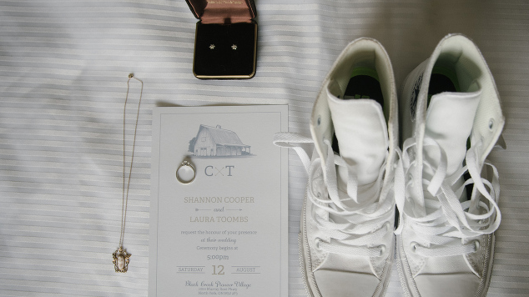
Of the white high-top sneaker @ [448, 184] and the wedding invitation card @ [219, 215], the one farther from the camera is the wedding invitation card.
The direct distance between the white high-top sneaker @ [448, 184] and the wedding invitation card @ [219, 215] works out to one hundred ninety-four millimetres.
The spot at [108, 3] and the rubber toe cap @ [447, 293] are three hundred ninety-three millimetres apart.
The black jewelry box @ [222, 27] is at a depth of three hundred sixty-five millimetres.
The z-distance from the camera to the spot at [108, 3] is three hundred eighty-two millimetres.
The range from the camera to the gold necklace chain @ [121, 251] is three hundred sixty-one millimetres.
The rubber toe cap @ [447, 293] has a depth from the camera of three hundred eight millimetres.
